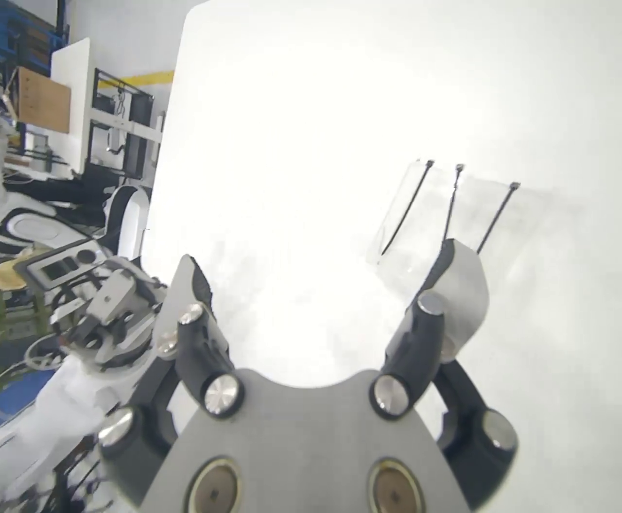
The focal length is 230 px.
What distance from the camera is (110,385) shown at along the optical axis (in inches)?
10.85

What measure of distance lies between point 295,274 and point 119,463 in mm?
239

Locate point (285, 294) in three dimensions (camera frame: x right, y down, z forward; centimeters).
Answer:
(-3.7, 6.6, 29.9)

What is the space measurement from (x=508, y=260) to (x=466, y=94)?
0.145 metres

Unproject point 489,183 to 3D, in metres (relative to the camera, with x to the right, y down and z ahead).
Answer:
(0.147, -0.052, 0.181)

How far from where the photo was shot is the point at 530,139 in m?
0.167

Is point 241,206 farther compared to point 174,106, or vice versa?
point 174,106

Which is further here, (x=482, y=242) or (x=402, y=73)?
(x=402, y=73)

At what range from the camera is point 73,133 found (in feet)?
3.691

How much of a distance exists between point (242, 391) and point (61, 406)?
416 mm

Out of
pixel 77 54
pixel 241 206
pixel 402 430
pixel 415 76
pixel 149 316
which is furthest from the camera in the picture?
pixel 77 54

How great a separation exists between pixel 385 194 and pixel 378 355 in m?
0.170

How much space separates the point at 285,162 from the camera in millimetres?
299

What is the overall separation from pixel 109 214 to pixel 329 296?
190.1cm

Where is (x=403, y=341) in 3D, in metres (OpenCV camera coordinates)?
(0.030, 0.032, 0.073)

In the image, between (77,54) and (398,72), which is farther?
(77,54)

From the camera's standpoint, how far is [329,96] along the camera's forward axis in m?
0.261

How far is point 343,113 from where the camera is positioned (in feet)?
0.823

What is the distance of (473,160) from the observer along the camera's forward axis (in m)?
0.187

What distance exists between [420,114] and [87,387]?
495 mm

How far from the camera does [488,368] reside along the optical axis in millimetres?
182

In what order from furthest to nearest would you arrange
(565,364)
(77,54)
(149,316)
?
(77,54), (149,316), (565,364)

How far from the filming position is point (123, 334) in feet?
0.705
